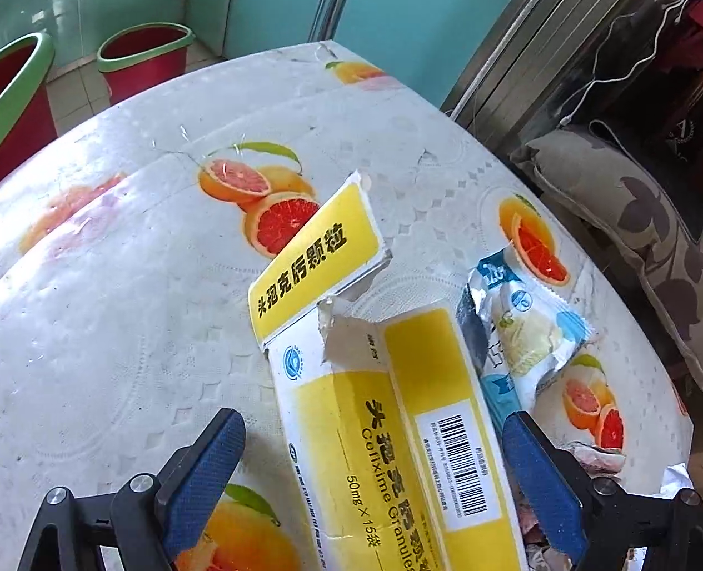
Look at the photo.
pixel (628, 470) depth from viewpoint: 14.8 cm
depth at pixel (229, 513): 9.7 cm
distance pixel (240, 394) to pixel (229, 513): 4.5 cm
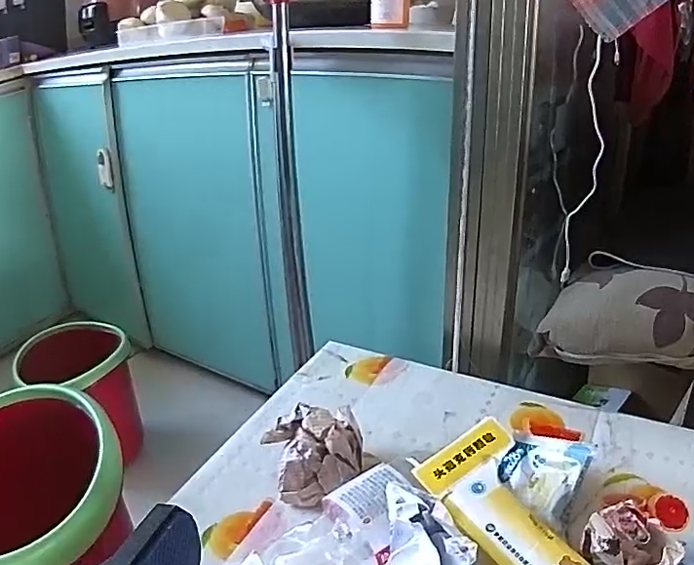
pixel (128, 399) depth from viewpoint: 109.8 cm
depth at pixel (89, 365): 118.8 cm
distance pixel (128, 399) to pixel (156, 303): 34.0 cm
